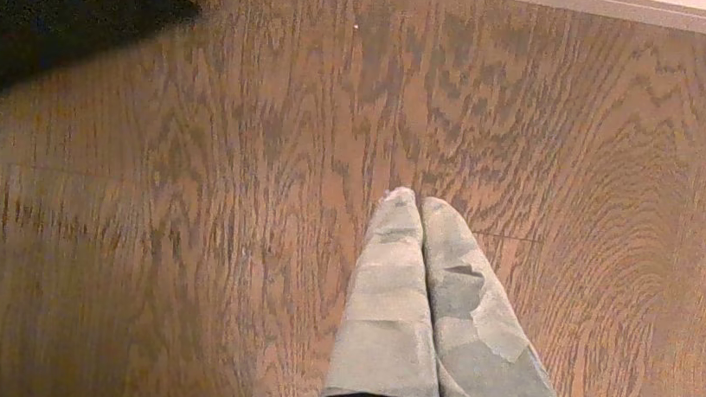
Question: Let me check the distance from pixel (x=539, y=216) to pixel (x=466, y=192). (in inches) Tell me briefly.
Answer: Roughly 3.1 inches.

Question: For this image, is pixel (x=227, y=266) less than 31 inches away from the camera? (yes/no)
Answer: Yes.

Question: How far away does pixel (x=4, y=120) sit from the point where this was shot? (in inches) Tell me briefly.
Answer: Approximately 21.1 inches.

